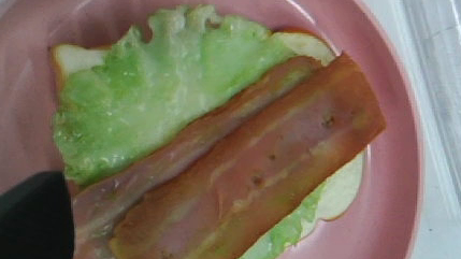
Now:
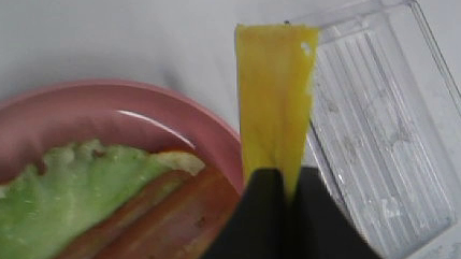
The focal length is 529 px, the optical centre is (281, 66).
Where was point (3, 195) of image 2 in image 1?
[102, 62]
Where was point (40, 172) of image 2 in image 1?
[144, 39]
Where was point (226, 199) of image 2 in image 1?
[361, 99]
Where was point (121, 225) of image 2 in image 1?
[240, 115]
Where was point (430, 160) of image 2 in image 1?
out of view
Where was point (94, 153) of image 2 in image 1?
[207, 22]
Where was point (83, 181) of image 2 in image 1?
[195, 56]
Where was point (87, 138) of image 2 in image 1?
[198, 2]
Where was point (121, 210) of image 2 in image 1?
[240, 97]
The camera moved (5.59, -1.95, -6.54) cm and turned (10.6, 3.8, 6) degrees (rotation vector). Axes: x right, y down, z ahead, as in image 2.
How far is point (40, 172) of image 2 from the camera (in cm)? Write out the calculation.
Match in image 1: (144, 39)
Lens distortion: small
Corrected for the turn = (144, 39) rotated by (-10.6, -3.8, -6) degrees = (107, 155)
Shift in x = 107 - 40 = 67 px
Pixels from centre = 107 - 281 = -174 px
Depth = (focal length * move right - pixels from centre * move ahead) / shift = (529 * 5.59 - (-174) * (-6.54)) / 67 = (2957.11 - 1137.96) / 67 = 1819.15 / 67 = 27.2 cm
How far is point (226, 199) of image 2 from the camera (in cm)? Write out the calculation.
Match in image 1: (361, 99)
Lens distortion: small
Corrected for the turn = (361, 99) rotated by (-10.6, -3.8, -6) degrees = (335, 192)
Shift in x = 335 - 226 = 109 px
Pixels from centre = 335 - 281 = 54 px
Depth = (focal length * move right - pixels from centre * move ahead) / shift = (529 * 5.59 - 54 * (-6.54)) / 109 = (2957.11 - (-353.16)) / 109 = 3310.27 / 109 = 30.4 cm
